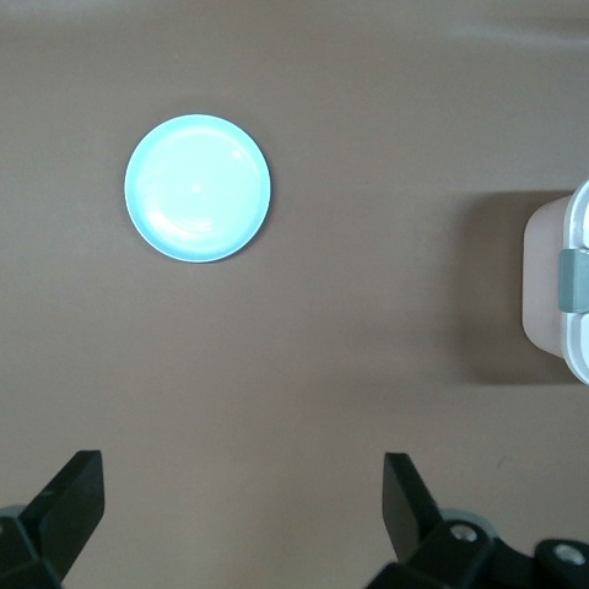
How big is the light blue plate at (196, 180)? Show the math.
True span ≈ 18.6 cm
Edge pixels: (197, 114), (197, 261)
Span in the image = 261 - 114 = 147 px
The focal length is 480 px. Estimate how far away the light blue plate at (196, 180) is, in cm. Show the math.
Depth = focal length × true span / span in the image = 480 × 18.6 / 147 = 60.7 cm
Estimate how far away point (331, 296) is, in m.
0.63
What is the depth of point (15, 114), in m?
0.61
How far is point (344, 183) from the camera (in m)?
0.62
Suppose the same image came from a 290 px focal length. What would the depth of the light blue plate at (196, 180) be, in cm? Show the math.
Depth = focal length × true span / span in the image = 290 × 18.6 / 147 = 36.7 cm
